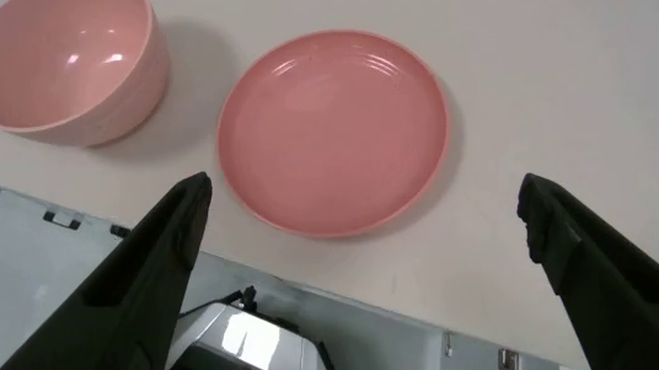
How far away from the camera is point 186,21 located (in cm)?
38.6

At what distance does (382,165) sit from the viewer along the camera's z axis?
0.977 feet

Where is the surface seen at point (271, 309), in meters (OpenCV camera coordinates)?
(-0.152, 0.321, 1.027)

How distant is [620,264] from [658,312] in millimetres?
18

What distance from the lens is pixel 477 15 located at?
0.34 metres

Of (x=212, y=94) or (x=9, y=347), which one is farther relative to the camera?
(x=9, y=347)

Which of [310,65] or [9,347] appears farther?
[9,347]

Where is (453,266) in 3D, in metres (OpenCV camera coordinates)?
(0.081, 0.054, 0.261)

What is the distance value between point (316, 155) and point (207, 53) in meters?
0.15

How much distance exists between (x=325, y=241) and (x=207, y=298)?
0.89 m

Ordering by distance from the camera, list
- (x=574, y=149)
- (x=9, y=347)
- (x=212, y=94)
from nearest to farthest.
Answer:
(x=574, y=149) → (x=212, y=94) → (x=9, y=347)

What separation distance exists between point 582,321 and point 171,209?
104 millimetres

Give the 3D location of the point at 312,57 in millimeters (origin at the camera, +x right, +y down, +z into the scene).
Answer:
(-14, -104, 330)

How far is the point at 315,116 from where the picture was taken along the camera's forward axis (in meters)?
0.32

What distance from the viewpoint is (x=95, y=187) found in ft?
1.08

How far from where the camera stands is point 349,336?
96.9 centimetres

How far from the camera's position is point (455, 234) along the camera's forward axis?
0.880ft

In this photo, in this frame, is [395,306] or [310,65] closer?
[395,306]

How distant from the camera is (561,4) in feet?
1.08

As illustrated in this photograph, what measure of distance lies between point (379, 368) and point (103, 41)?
863mm

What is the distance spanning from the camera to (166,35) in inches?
15.07

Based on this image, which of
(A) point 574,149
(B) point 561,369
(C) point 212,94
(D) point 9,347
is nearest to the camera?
(B) point 561,369

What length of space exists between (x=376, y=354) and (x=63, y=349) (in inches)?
37.94
